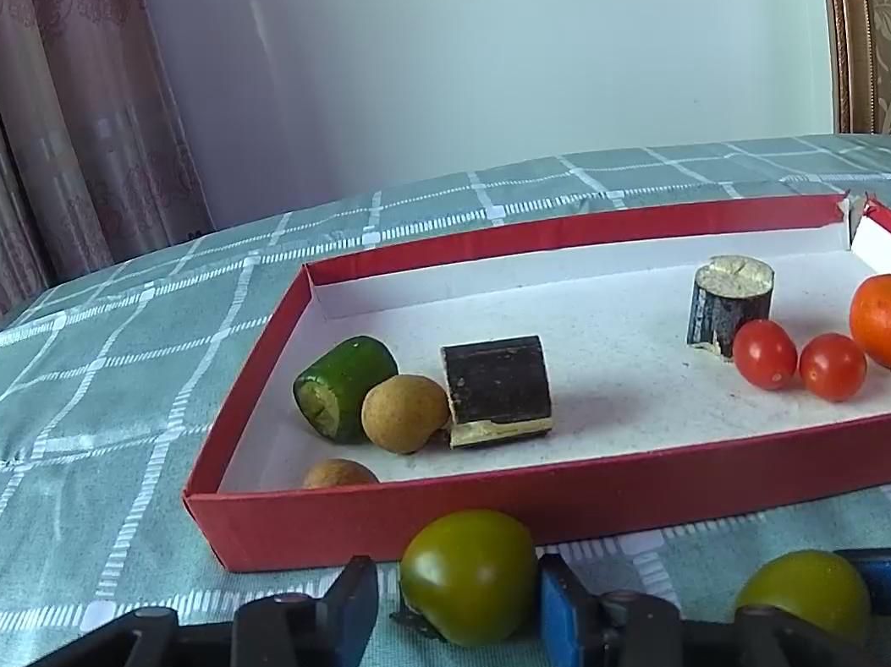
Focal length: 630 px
If the small brown fruit at (404, 410) gets picked up only if it is not closer to the camera than the green tomato at (470, 570), does the small brown fruit at (404, 410) get picked up?
Options: no | yes

yes

Which would a lidar pulse from the camera bounce back from later: the green tomato at (470, 570) or the small brown fruit at (404, 410)?
Options: the small brown fruit | the green tomato

the small brown fruit

Suppose the photo is turned upside down. Does the small brown fruit at (404, 410) end up nearer the bottom than the green tomato at (470, 570)?
Options: yes | no

yes

